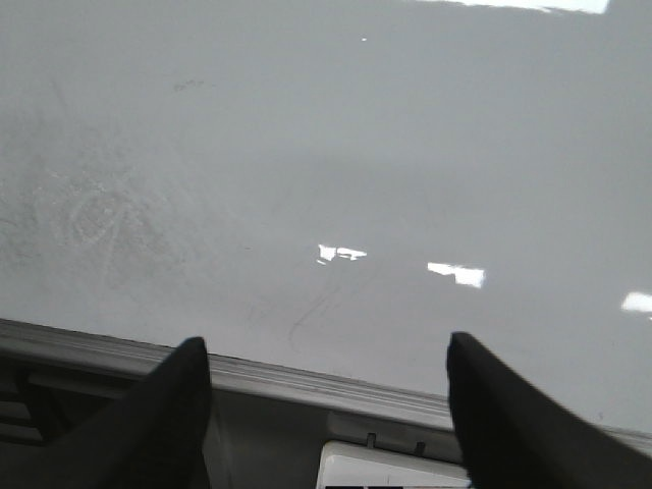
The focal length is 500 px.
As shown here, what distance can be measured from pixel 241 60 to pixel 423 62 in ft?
0.351

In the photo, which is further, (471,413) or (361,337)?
(361,337)

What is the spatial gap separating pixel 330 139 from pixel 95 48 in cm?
15.7

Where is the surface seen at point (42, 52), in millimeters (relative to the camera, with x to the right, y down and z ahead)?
(-180, -113, 314)

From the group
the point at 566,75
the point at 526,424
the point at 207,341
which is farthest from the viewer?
the point at 207,341

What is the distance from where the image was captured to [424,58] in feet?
0.936

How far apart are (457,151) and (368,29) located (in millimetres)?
87

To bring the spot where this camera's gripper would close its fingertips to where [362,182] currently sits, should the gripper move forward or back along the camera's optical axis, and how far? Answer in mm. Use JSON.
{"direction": "forward", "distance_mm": 177}

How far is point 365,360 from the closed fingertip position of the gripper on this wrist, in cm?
18.9

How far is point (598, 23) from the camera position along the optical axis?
272mm

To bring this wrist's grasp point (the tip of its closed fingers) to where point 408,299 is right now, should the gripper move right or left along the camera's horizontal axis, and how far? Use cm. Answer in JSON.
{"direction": "right", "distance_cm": 4.5}

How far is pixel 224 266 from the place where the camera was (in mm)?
308

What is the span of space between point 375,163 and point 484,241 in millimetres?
78

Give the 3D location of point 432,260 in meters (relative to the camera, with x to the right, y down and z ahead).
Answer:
(0.060, 0.015, 0.292)

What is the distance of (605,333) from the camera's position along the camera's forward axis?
0.922 ft

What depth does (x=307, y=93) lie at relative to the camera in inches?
11.65

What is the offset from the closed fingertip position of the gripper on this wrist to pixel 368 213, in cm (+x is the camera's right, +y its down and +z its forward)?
(2.2, -4.4, 17.8)

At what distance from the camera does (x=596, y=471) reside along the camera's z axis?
6.6 cm

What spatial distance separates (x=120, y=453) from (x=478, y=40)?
0.276 metres

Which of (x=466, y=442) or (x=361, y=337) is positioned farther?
(x=361, y=337)

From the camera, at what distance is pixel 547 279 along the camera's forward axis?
284 mm

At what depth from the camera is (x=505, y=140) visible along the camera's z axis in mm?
283

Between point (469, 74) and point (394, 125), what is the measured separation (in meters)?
0.049

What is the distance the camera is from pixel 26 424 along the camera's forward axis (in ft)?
1.551

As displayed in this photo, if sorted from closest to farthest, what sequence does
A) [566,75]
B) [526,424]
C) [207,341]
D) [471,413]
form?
[526,424]
[471,413]
[566,75]
[207,341]

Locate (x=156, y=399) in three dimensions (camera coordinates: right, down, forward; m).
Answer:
(-0.029, 0.028, 0.085)

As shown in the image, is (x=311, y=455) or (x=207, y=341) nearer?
(x=207, y=341)
